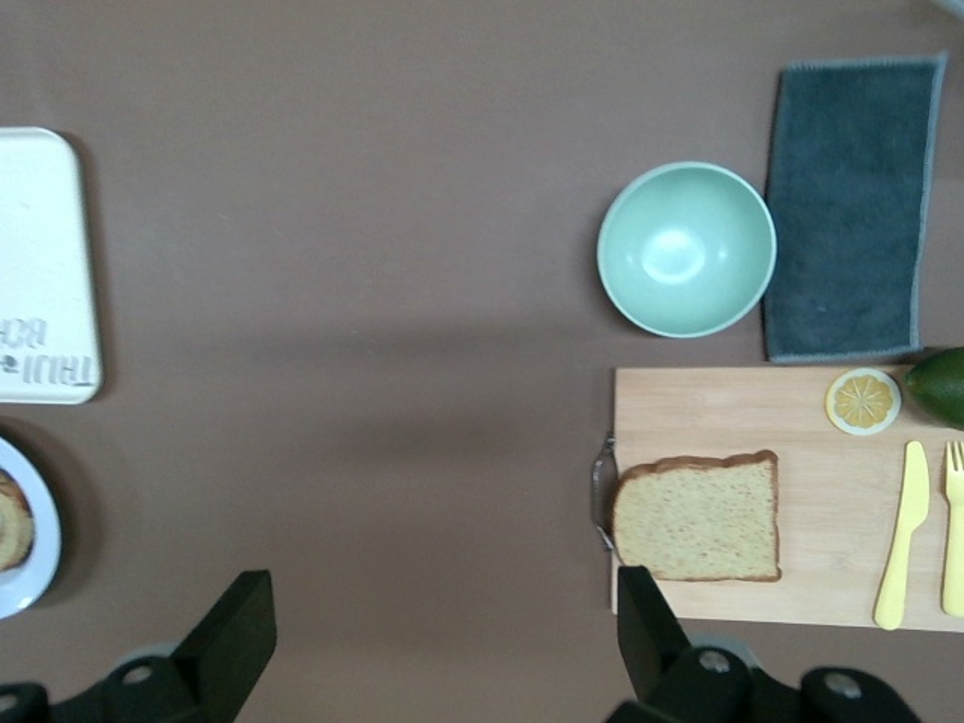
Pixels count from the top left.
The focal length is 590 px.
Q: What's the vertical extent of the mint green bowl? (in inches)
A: About 1.8 inches.
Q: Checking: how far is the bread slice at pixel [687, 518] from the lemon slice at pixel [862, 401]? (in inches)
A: About 7.0 inches.
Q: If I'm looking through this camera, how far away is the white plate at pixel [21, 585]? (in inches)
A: About 23.6 inches.
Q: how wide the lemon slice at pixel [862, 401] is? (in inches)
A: About 2.3 inches.
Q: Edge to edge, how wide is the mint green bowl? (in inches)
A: About 5.3 inches.
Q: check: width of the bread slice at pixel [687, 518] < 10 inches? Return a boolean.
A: True
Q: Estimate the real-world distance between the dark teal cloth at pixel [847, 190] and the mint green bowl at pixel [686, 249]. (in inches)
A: About 5.3 inches.
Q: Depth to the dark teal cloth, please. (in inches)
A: About 18.5 inches.
